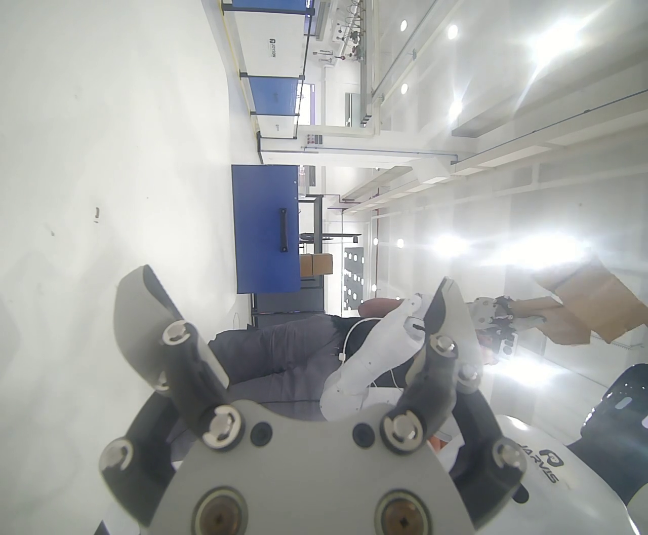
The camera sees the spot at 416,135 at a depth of 571.7 cm.
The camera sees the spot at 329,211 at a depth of 794.0 cm.
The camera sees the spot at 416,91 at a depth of 549.9 cm.
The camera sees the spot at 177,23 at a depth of 29.9 cm.
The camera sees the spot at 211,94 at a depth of 46.9 cm.
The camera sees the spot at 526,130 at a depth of 413.4 cm.
